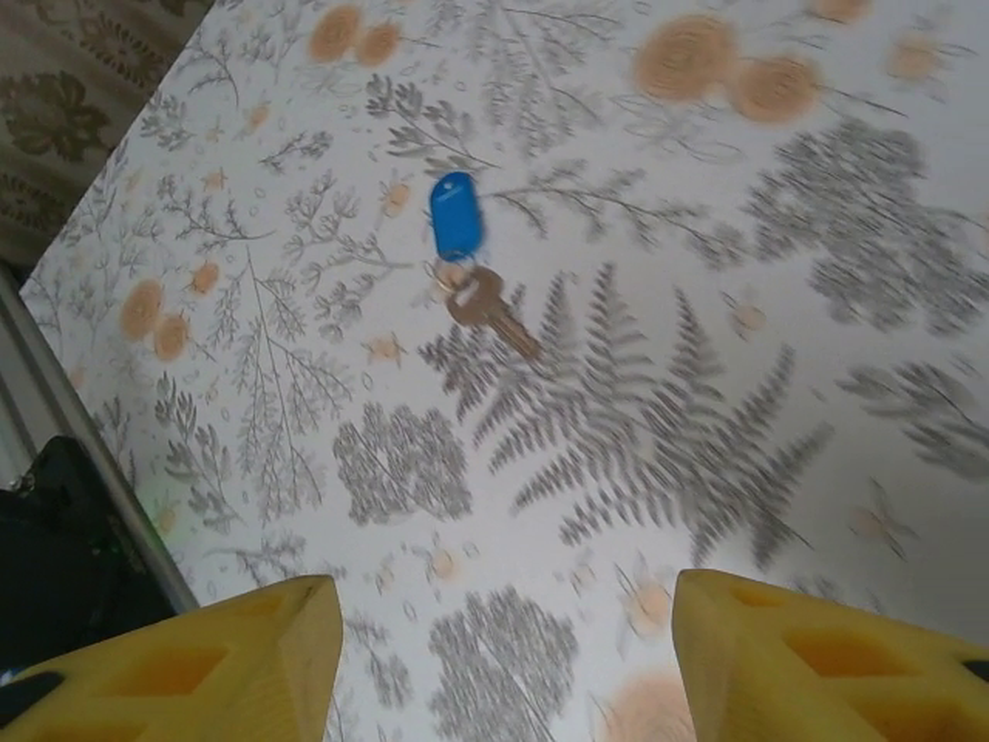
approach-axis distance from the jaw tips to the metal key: 17.6 cm
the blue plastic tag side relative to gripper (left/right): Left
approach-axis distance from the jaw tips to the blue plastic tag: 20.8 cm
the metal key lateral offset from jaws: Left by 1.0 cm
